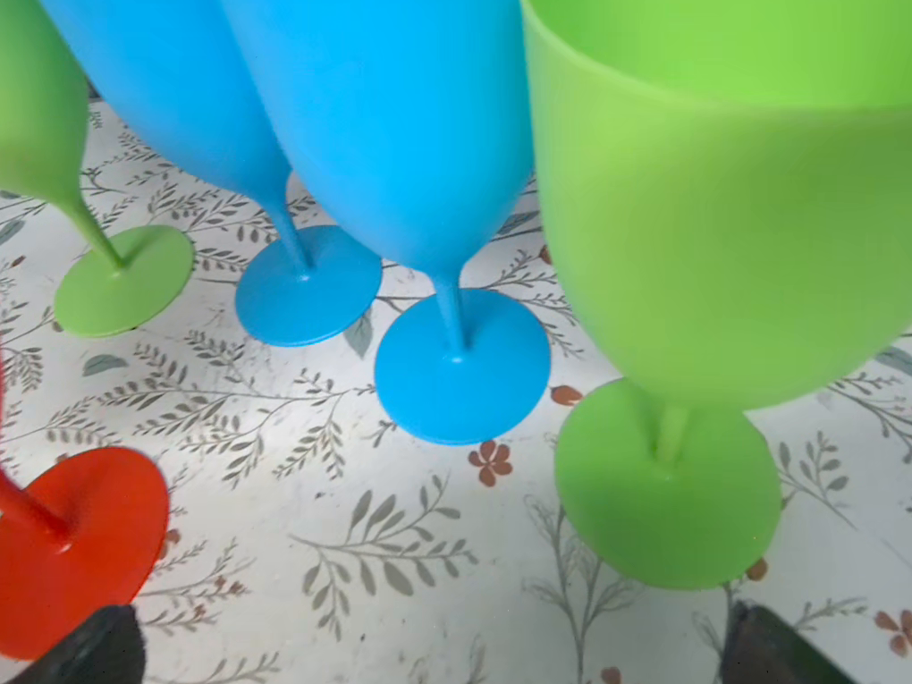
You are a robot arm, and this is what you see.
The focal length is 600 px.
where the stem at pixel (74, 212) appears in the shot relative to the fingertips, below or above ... Above.
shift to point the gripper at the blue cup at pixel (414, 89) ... Left 0.00 m, then up 0.07 m.
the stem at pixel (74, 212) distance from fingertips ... 0.26 m.
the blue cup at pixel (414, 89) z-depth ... 0.12 m.
